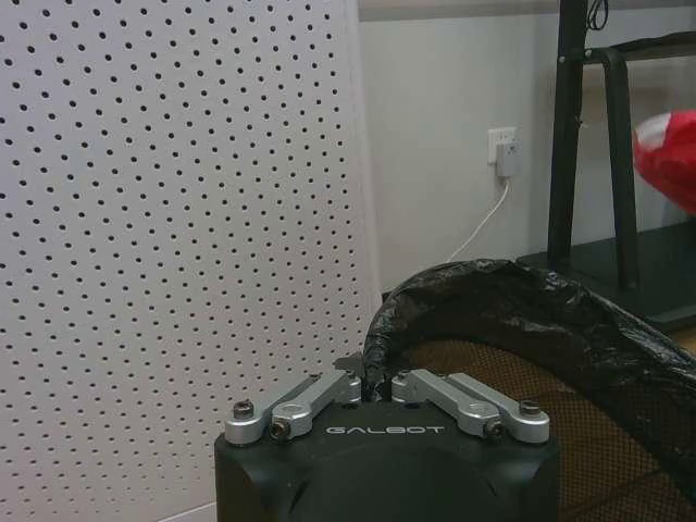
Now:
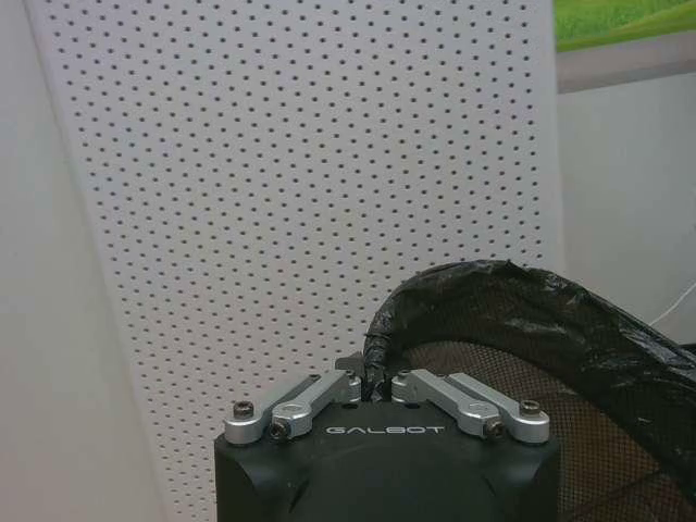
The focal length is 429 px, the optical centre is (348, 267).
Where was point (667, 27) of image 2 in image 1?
out of view
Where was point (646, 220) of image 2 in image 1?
[450, 157]
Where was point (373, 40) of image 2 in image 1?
out of view
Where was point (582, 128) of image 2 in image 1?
[394, 60]
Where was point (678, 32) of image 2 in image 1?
out of view
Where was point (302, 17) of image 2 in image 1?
out of view
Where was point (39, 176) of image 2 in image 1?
out of view
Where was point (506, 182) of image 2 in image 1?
[300, 67]
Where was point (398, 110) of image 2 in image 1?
out of view
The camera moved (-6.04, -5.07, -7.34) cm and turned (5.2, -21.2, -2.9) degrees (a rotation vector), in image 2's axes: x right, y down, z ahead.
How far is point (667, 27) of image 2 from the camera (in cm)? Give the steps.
In image 1: out of view, so can't triangulate
Depth by eye ≈ 90.2 cm
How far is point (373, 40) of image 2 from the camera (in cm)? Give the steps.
In image 1: out of view, so can't triangulate
Depth by eye ≈ 43.9 cm
